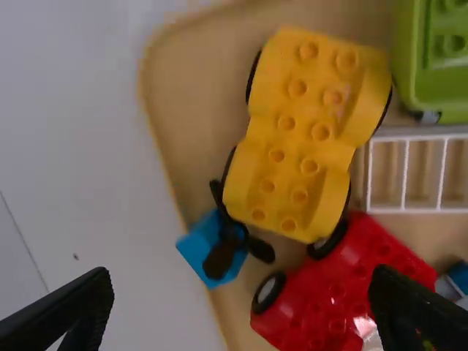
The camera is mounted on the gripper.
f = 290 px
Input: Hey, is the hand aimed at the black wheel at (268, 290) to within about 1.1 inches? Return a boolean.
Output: False
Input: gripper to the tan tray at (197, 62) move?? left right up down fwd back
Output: Move 0.9 inches left, 2.4 inches up and 3.9 inches forward.
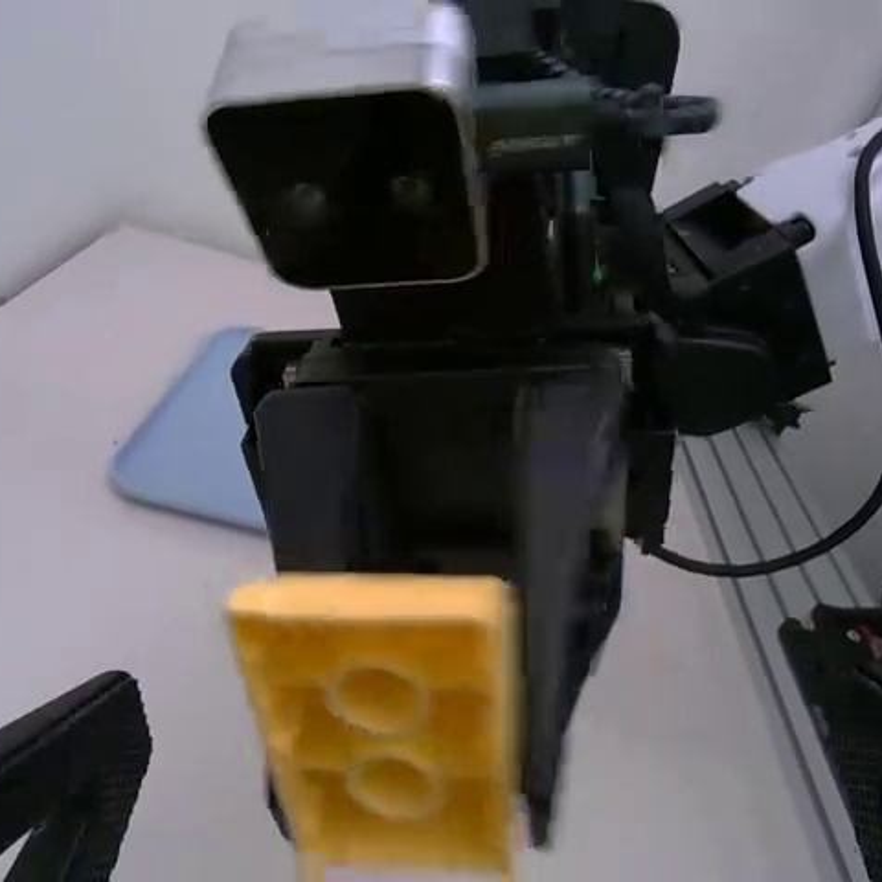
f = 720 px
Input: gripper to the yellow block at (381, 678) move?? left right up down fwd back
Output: Move 0.5 inches left, 0.3 inches up and 0.1 inches back.
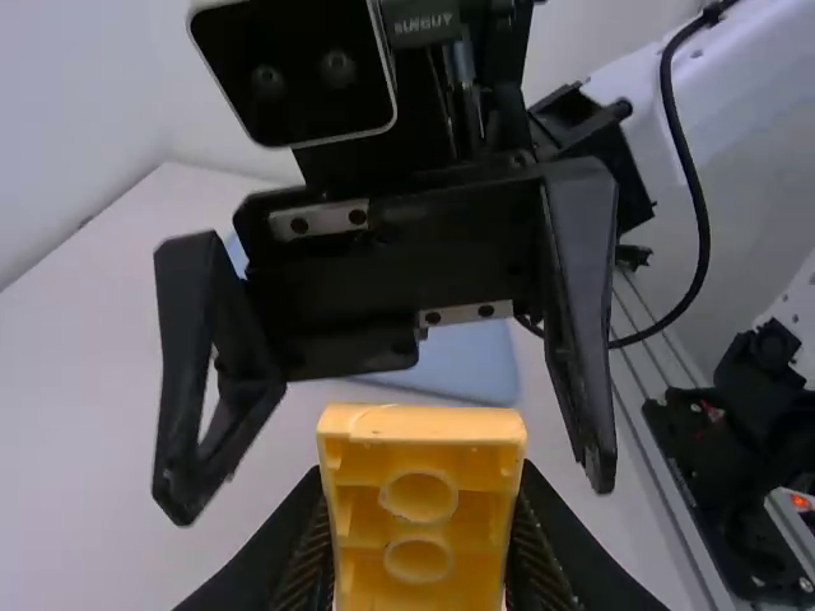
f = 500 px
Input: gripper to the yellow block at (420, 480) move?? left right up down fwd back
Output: Move 0.0 inches left, 0.6 inches up and 0.5 inches back.
